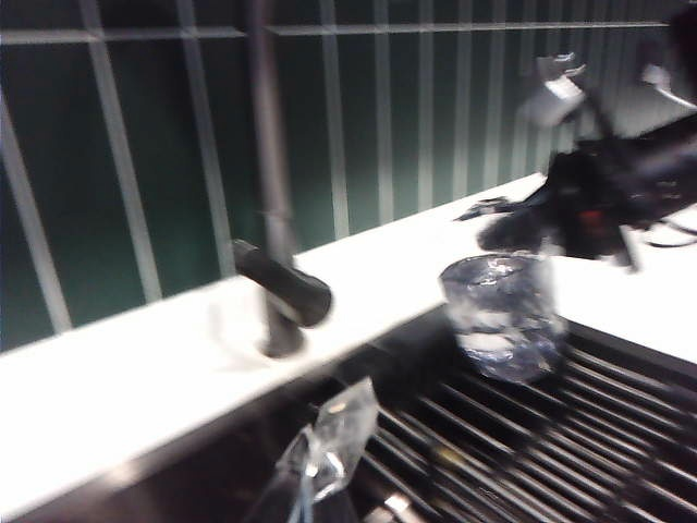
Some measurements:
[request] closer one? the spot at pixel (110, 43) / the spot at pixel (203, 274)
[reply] spot at pixel (110, 43)
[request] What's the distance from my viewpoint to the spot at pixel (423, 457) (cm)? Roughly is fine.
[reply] 38
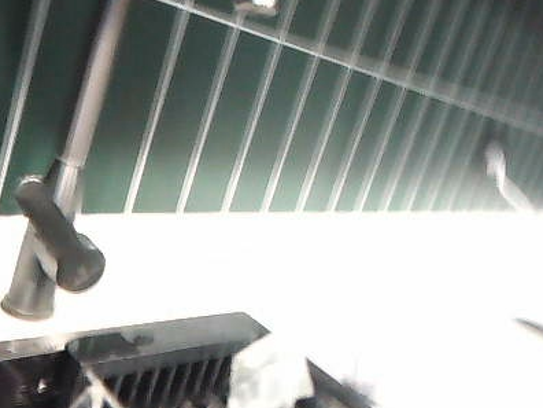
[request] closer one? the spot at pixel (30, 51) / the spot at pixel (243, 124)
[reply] spot at pixel (30, 51)
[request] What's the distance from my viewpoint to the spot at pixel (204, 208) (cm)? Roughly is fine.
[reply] 76
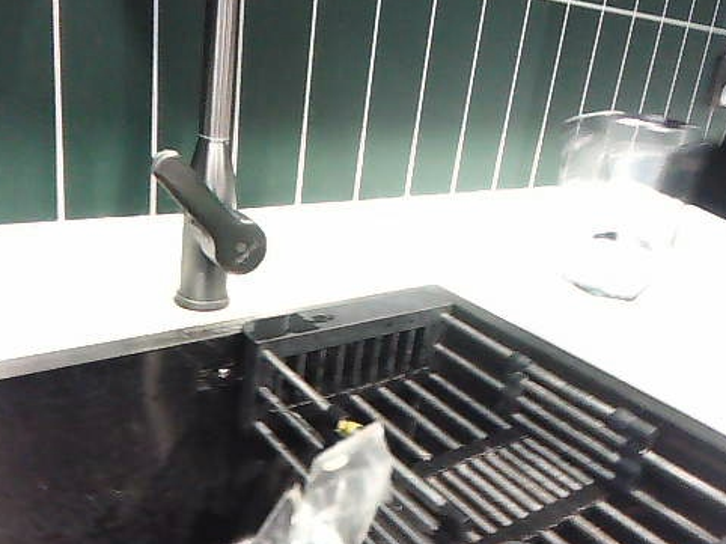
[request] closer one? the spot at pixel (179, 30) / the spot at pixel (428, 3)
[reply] spot at pixel (179, 30)
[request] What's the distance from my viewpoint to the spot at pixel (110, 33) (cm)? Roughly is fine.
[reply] 53
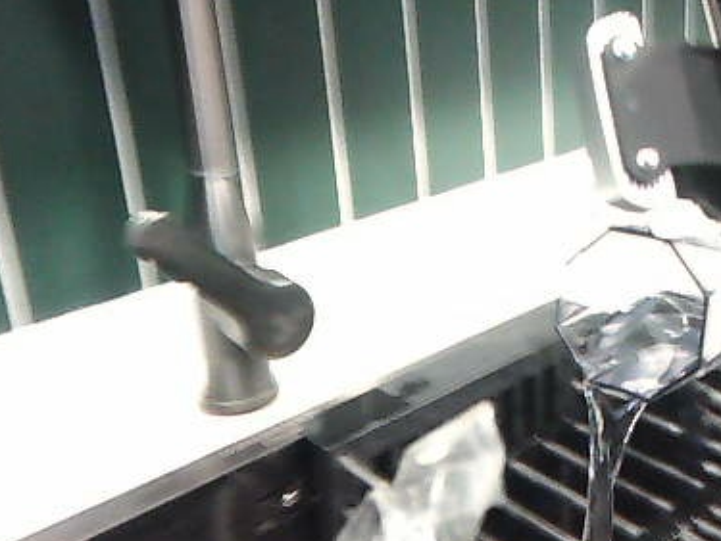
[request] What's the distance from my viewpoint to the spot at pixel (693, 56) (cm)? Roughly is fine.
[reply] 33
